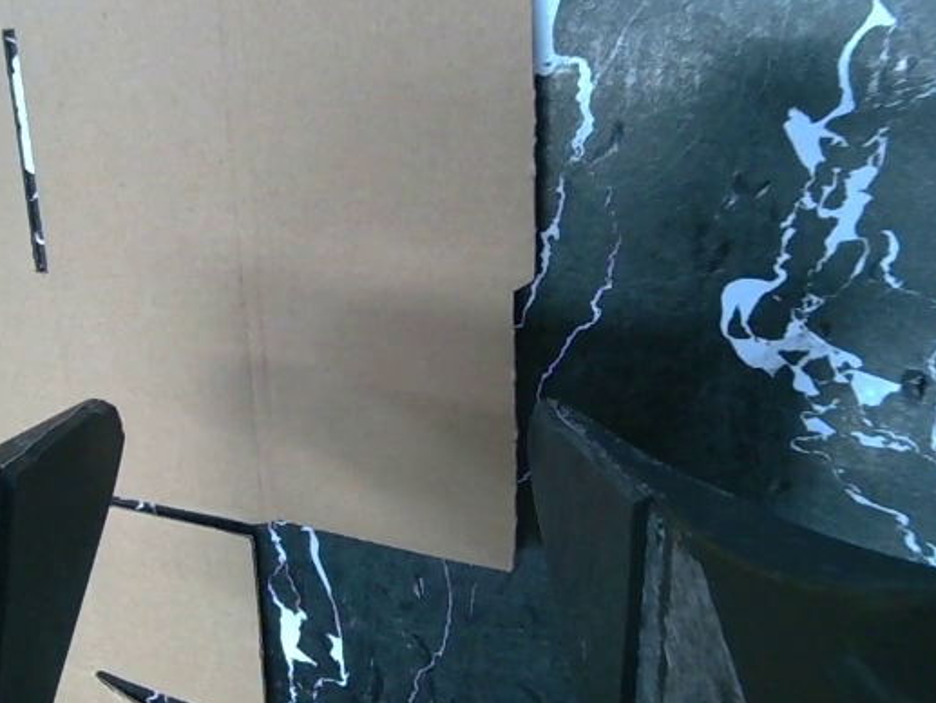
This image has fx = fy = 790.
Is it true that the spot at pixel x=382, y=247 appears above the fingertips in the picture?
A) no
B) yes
B
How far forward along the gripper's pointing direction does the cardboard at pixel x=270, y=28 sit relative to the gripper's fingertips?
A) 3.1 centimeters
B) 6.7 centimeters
B
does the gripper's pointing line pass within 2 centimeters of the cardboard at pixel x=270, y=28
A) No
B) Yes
A
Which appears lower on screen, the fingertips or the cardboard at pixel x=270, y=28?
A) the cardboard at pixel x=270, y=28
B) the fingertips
B
